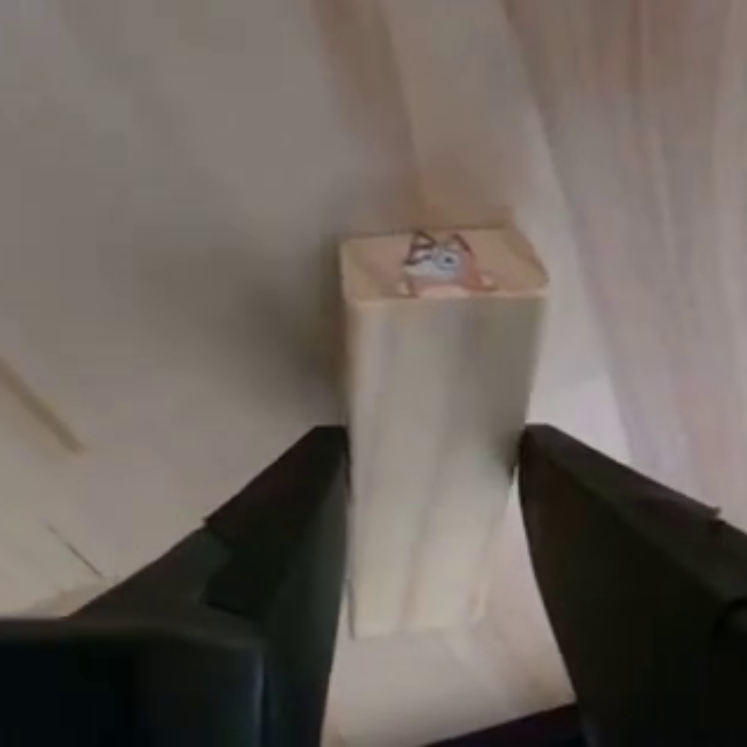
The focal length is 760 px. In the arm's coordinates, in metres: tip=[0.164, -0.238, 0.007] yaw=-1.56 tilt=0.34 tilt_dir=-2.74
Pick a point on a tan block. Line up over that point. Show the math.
Tan block: at (433, 433)
Spot straight below the gripper: (445, 457)
Offset right in the picture ~ -0.003 m
Offset up in the picture ~ 0.010 m
Picture right, in the arm's axes = (cos(yaw), sin(yaw)) = (cos(-1.56), sin(-1.56)) = (0.011, -1.000)
Picture up, in the arm's axes = (-sin(yaw), cos(yaw)) = (1.000, 0.011)
Move = offset right * picture right + offset up * picture up = -0.003 * (0.011, -1.000) + 0.010 * (1.000, 0.011) = (0.010, 0.003) m
Goal = tip + move = (0.164, -0.238) + (0.010, 0.003) = (0.174, -0.235) m
Length of the move = sqrt(0.010**2 + 0.003**2) = 0.010 m
Lined up before moving (within 0.02 m)? 0.010 < 0.02, so yes
